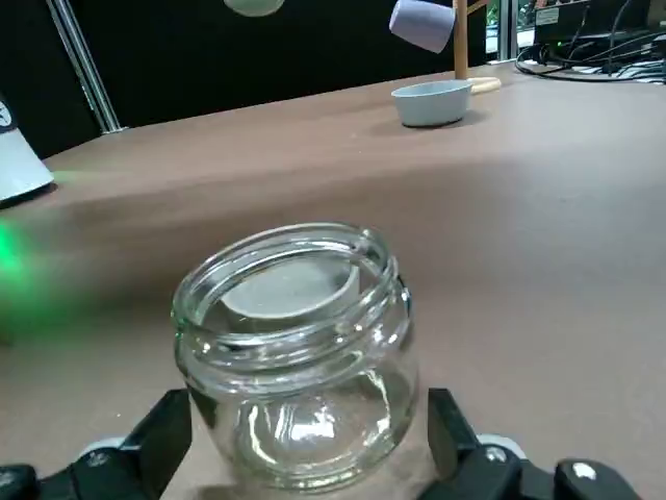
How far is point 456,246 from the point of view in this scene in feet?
0.892

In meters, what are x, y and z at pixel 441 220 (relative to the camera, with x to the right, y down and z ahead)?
(0.083, -0.024, 0.311)

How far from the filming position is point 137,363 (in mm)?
217

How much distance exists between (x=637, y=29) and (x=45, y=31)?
1389mm

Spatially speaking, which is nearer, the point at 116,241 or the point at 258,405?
the point at 258,405

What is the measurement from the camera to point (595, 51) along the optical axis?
81.0cm

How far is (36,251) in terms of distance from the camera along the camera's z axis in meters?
0.401

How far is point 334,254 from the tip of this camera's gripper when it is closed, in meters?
0.054

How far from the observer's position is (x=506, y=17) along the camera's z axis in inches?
41.53

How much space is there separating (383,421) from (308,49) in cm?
114.6

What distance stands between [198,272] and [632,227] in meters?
0.264

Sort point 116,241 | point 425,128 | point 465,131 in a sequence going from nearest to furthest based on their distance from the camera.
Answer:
point 116,241, point 465,131, point 425,128

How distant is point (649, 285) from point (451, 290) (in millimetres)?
98

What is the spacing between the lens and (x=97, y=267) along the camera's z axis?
342 mm

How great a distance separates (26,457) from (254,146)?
0.562m

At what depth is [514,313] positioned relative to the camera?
0.203 meters

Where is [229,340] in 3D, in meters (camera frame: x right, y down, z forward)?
(-0.032, 0.027, 0.122)

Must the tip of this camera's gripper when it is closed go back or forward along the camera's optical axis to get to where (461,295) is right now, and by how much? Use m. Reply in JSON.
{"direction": "forward", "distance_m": 0.068}

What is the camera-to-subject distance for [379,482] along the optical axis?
0.453ft

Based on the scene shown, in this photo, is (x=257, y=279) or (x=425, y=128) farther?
(x=425, y=128)

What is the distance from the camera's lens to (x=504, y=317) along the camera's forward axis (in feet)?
0.662

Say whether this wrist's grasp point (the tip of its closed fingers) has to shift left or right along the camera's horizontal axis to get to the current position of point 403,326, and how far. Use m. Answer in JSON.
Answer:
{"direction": "right", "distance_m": 0.035}

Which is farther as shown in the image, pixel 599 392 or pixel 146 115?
pixel 146 115

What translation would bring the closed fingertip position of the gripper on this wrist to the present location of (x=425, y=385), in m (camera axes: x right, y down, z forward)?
(0.047, 0.003, 0.016)

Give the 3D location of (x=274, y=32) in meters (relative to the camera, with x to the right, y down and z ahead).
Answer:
(-0.164, -0.596, 1.091)

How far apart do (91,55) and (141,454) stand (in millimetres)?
1363

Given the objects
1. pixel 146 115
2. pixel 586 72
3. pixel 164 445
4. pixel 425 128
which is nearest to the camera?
pixel 164 445
